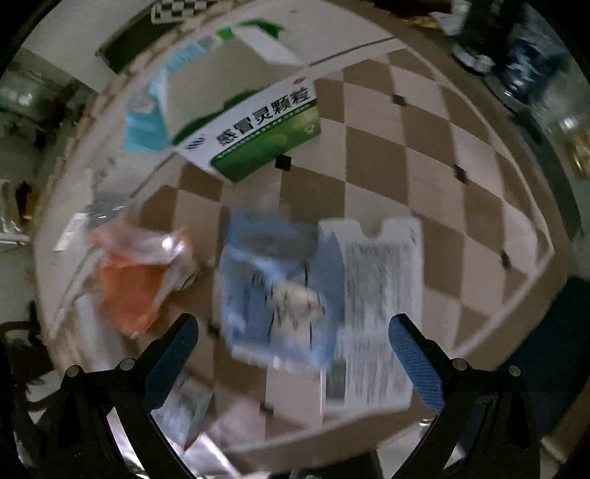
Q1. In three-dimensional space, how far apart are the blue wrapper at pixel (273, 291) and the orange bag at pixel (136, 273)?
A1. Approx. 118 millimeters.

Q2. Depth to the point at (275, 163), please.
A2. Approx. 169 millimeters.

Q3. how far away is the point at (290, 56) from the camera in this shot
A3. Approx. 91 millimeters.

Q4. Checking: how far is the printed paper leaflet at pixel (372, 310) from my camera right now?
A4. Approx. 147 millimeters.

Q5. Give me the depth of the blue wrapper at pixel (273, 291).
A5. Approx. 135 millimeters.

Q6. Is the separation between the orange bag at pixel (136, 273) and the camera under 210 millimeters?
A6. Yep.

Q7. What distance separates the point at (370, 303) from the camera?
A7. Approx. 147 millimeters.

